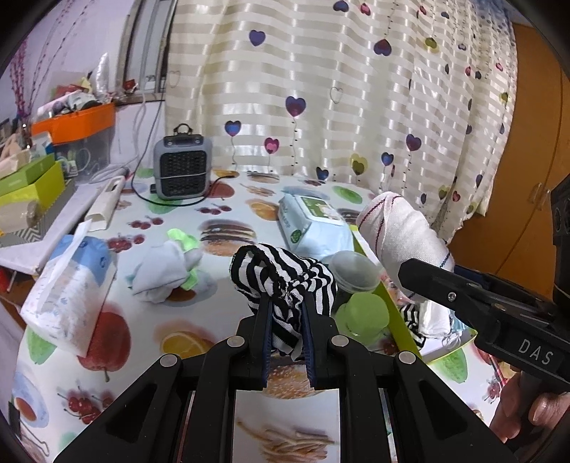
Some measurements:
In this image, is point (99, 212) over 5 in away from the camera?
Yes.
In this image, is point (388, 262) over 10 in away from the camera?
No.
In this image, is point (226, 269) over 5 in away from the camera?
Yes.
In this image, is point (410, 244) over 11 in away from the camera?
No.
